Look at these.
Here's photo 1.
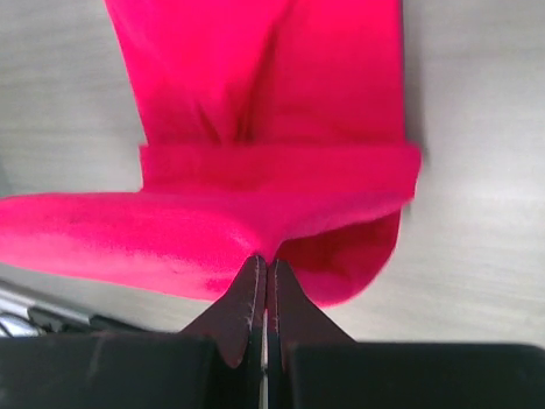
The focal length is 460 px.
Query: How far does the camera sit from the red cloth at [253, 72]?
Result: 29.3 cm
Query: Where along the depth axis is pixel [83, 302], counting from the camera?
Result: 57.1 cm
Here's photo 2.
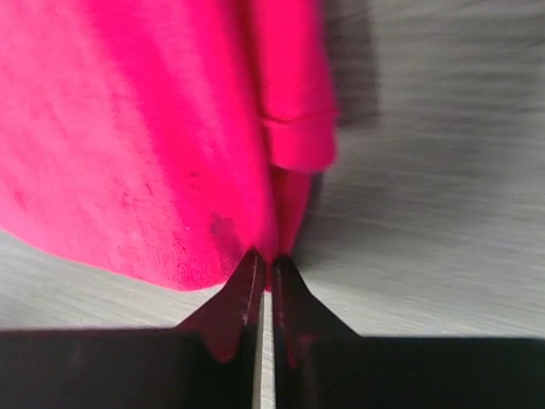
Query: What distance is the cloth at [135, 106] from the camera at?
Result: 13.2 cm
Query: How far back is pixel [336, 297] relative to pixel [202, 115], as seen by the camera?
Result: 2.6 cm
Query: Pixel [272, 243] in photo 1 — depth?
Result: 15.0 cm
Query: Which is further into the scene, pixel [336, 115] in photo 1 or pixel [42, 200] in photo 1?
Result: pixel [336, 115] in photo 1
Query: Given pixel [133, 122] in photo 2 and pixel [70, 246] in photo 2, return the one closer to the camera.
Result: pixel [133, 122] in photo 2
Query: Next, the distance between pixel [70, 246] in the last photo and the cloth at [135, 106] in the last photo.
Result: 9.0 cm
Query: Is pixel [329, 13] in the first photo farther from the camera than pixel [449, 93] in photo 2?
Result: yes
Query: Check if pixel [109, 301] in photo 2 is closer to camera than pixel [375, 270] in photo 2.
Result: no
